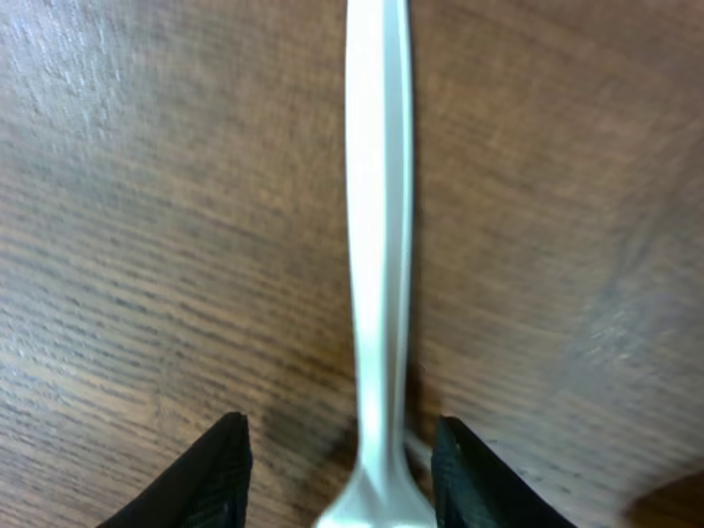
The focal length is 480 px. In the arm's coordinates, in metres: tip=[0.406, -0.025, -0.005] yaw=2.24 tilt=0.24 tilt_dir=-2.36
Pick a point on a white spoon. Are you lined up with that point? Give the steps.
White spoon: pixel (382, 500)
Where the gripper would land: (340, 421)
Error right in the image ≈ 0.009 m
Error up in the image ≈ -0.017 m
Image right, in the arm's axes = (cos(yaw), sin(yaw)) = (cos(2.24), sin(2.24)) = (-0.620, 0.784)
Image up, in the arm's axes = (-sin(yaw), cos(yaw)) = (-0.784, -0.620)
Move = error right * image right + error up * image up = 0.009 * (-0.620, 0.784) + (-0.017) * (-0.784, -0.620) = (0.008, 0.018) m
New position = tip + move = (0.406, -0.025) + (0.008, 0.018) = (0.414, -0.007) m
Distance to move = sqrt(0.008^2 + 0.018^2) = 0.01970 m
Lined up (within 0.02 m)? 0.01970 < 0.02, so yes
